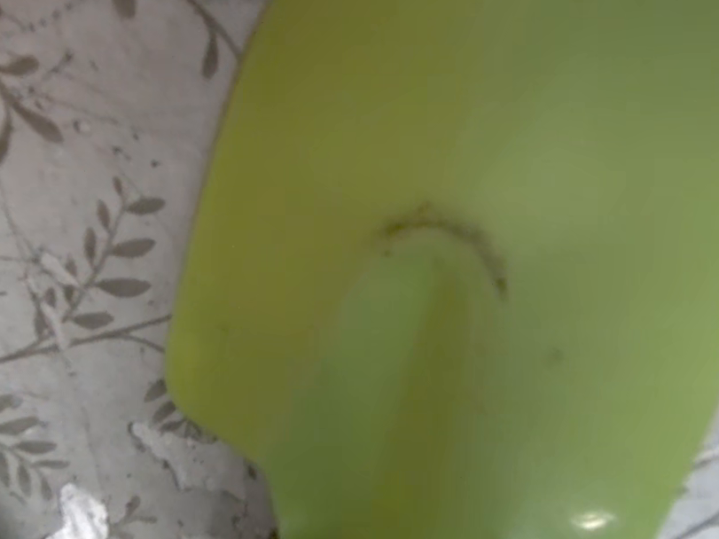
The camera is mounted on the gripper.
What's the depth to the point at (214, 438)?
0.097 meters
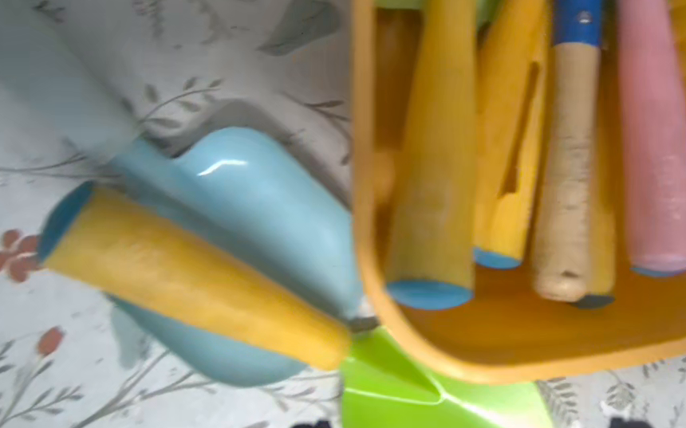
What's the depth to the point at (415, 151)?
0.158 meters
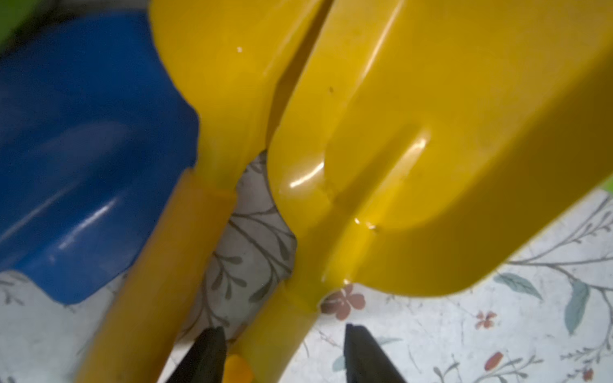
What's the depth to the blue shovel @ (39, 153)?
0.063 meters
